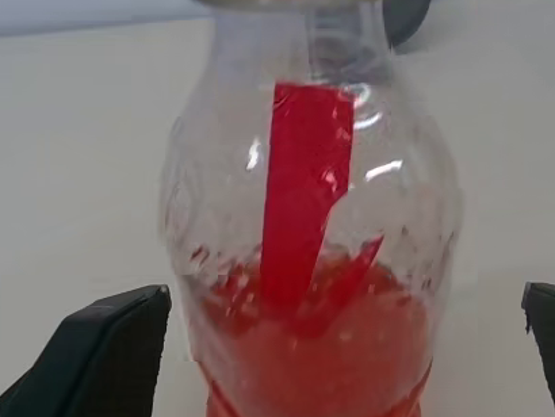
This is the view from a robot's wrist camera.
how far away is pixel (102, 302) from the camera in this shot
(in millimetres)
Approx. 89 millimetres.

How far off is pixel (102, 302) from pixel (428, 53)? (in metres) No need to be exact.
Approx. 0.34 metres.

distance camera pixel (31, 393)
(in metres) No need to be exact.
Approx. 0.06 metres.

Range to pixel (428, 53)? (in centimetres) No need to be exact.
Approx. 38 centimetres.

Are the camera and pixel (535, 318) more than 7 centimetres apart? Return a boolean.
True

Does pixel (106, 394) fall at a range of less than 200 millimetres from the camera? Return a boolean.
True

